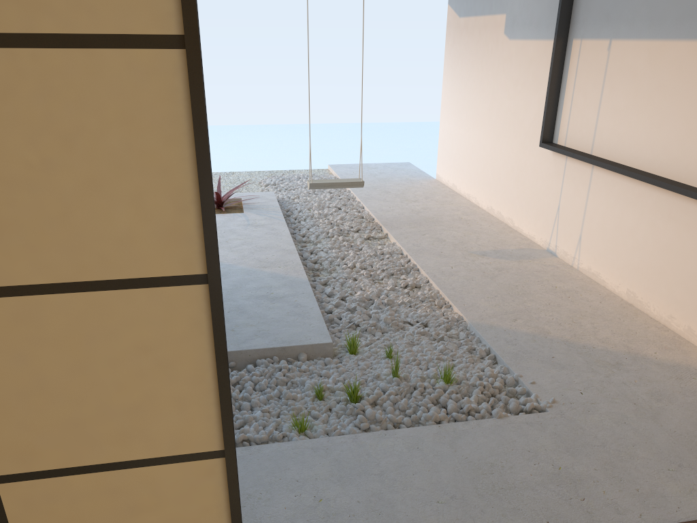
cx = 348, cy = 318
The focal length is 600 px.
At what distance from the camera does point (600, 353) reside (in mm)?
3102

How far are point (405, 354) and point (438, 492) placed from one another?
106cm

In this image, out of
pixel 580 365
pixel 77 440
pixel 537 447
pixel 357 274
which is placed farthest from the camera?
pixel 357 274

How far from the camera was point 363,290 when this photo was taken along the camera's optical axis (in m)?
3.96

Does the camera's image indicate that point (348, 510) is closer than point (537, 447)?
Yes

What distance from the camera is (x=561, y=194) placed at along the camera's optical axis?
436cm

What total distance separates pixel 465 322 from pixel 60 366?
2937 mm

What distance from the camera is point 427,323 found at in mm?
3484

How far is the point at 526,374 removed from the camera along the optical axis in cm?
291

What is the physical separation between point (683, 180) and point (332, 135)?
12.2 meters

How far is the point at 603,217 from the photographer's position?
3895mm

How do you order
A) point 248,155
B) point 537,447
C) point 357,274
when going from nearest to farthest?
1. point 537,447
2. point 357,274
3. point 248,155

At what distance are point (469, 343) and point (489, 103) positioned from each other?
9.97 feet

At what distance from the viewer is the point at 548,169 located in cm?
450

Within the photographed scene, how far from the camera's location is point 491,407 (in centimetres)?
273

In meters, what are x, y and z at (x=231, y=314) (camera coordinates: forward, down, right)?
(3.36, -0.02, -0.65)

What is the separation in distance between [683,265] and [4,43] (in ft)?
11.2

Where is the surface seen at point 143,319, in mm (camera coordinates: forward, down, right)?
(731, 2, -249)

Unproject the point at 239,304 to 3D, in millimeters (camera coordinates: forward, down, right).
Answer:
(3484, -79, -629)

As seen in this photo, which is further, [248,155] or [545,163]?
[248,155]

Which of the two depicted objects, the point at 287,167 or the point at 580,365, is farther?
the point at 287,167

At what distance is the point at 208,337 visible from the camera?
757mm

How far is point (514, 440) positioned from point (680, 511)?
0.62m
